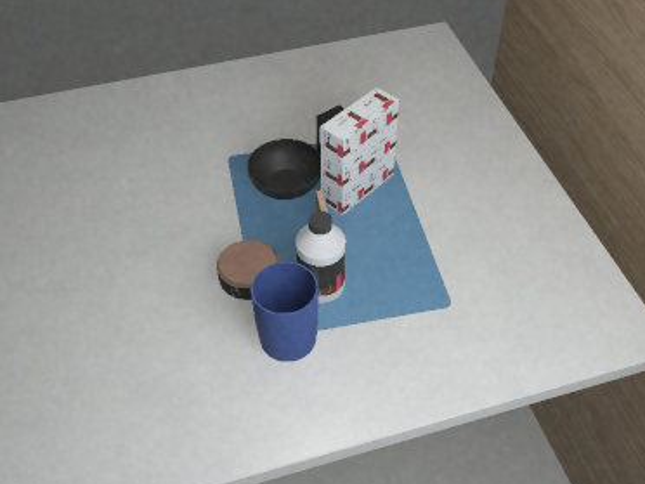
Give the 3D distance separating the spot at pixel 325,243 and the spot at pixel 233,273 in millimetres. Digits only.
145
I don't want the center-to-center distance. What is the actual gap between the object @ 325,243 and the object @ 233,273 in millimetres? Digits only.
26
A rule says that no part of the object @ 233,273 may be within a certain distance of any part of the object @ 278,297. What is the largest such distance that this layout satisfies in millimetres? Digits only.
35
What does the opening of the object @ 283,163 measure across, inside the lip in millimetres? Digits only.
111
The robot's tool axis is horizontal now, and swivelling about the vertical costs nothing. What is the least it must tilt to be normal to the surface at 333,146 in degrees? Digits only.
1
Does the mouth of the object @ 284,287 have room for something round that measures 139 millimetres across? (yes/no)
no
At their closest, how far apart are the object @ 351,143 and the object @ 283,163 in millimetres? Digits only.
9
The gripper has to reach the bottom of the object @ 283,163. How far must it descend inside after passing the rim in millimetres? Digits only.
41
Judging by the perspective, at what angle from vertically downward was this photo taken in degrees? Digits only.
41
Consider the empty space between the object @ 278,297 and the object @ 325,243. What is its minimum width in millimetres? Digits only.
26
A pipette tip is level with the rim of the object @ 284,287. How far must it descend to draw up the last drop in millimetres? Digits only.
100
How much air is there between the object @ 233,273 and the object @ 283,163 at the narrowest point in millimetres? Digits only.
89
